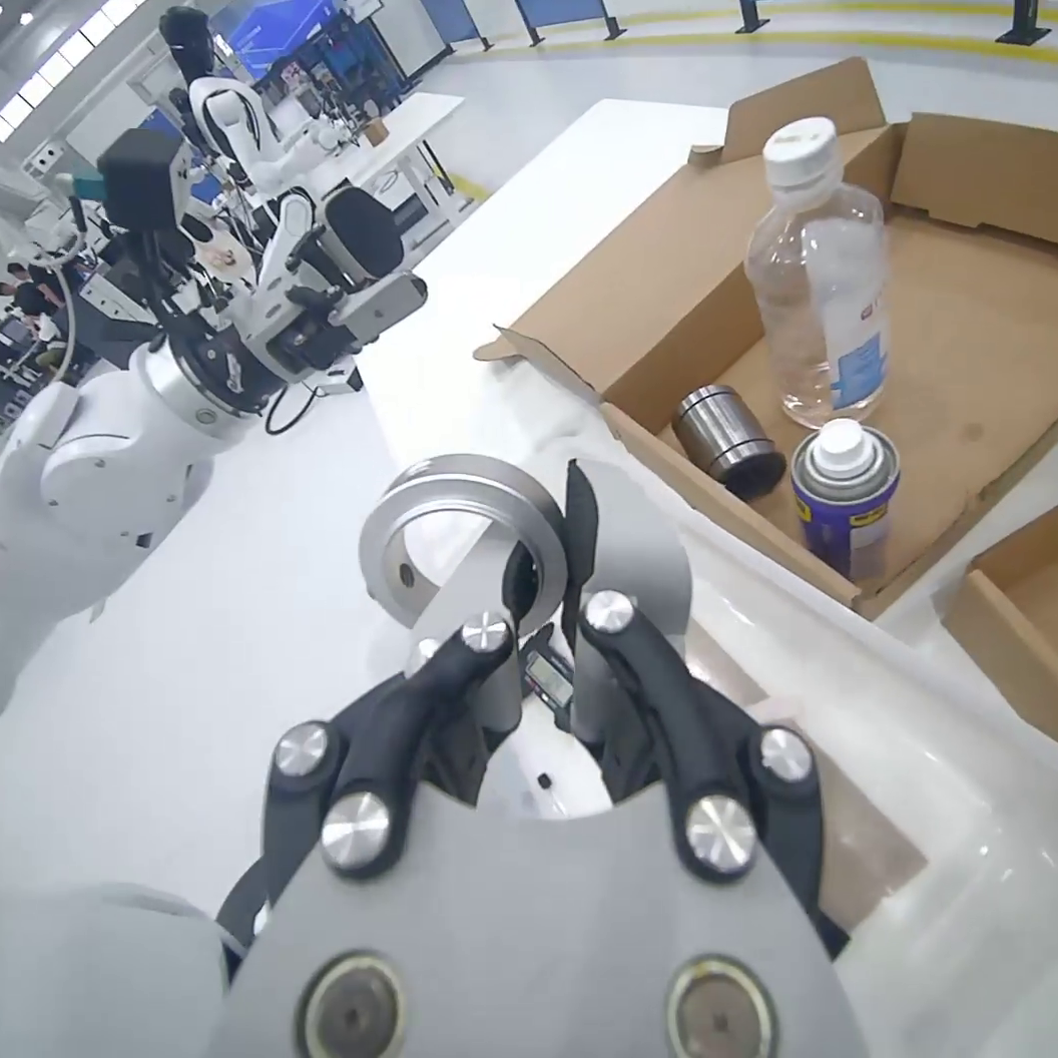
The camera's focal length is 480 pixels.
The white cap seen at (802, 148) measures 3 cm across.
The segment joining the white cap seen at (802, 148) and the spray can seen at (846, 472) has a length of 14 cm.
